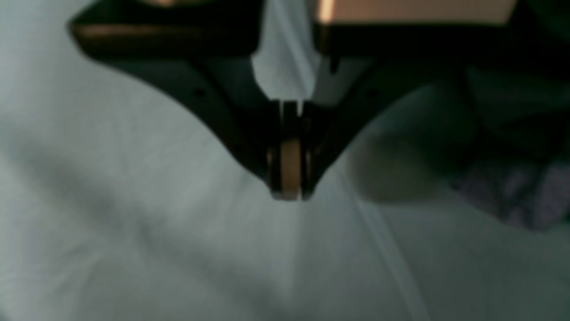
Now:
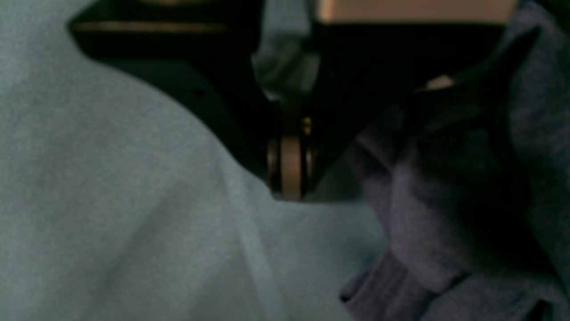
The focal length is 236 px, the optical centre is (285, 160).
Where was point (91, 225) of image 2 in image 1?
hidden
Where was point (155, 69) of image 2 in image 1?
on the gripper
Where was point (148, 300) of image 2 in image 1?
hidden
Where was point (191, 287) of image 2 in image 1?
hidden
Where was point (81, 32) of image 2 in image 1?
on the gripper
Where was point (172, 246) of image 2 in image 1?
hidden
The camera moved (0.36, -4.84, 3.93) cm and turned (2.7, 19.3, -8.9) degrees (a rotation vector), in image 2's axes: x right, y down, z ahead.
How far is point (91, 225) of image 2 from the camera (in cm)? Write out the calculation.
Match in image 1: hidden, so can't triangulate
Depth ≈ 10.2 cm
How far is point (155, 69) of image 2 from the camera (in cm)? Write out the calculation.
Match in image 1: it moves with the camera, so can't triangulate
Depth ≈ 4.6 cm
